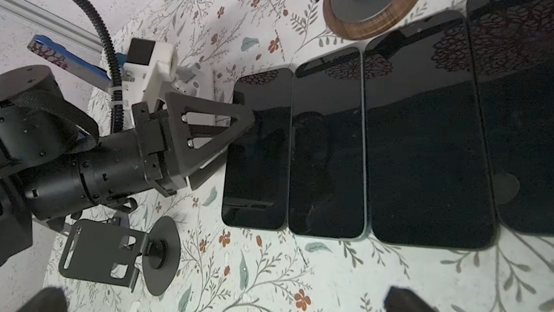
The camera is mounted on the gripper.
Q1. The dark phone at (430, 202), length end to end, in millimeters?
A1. 146

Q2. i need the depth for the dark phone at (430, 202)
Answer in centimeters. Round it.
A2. 21

